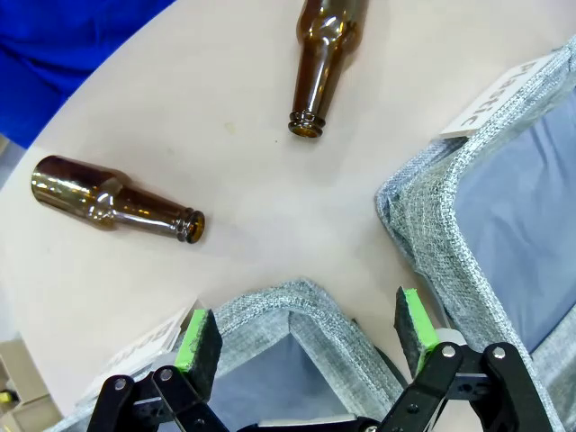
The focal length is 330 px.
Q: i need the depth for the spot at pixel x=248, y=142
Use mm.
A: 270
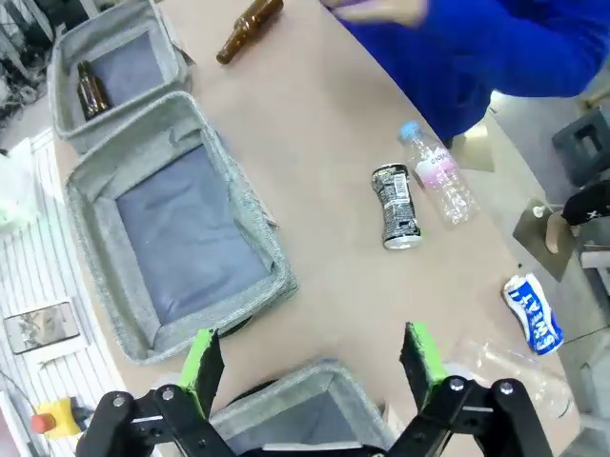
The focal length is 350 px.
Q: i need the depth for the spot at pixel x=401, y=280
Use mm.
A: 460
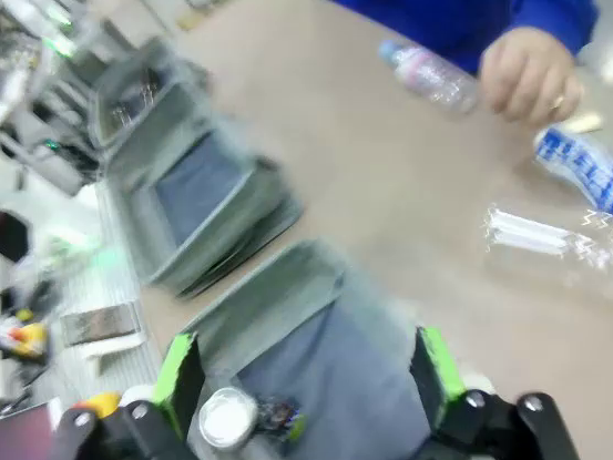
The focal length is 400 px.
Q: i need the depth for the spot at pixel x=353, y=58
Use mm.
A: 630
